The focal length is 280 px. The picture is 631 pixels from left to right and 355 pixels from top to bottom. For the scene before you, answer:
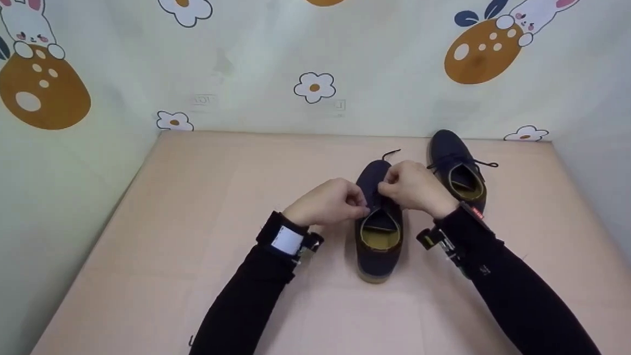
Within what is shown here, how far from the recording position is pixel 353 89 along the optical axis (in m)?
0.603

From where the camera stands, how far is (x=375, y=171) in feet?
1.982

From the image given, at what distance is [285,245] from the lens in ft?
1.316

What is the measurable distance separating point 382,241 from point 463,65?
373 mm

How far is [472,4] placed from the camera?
44.1 centimetres

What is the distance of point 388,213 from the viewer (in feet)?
1.601

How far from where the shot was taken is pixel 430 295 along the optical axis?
0.478m

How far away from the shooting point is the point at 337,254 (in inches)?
21.08

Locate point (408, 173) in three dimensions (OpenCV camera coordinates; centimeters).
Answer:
(14.5, -0.6, 43.7)

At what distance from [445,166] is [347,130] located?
0.849 feet

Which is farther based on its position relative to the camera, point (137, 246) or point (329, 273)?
point (137, 246)

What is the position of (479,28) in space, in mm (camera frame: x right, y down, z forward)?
(282, -256, 471)

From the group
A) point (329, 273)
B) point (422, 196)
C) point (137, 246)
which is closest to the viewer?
point (422, 196)

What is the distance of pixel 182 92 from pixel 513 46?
682 mm

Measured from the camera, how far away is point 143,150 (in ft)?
2.248

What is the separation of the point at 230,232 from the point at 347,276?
23.9 cm

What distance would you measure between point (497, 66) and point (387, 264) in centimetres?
43.4

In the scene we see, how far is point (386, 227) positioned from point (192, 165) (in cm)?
46.0

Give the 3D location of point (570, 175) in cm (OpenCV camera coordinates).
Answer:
(58.2, -0.4, 61.9)

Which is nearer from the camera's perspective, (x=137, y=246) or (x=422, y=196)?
(x=422, y=196)

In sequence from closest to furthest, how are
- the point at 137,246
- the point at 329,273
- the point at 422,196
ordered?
the point at 422,196
the point at 329,273
the point at 137,246

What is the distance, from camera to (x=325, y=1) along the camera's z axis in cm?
43.2
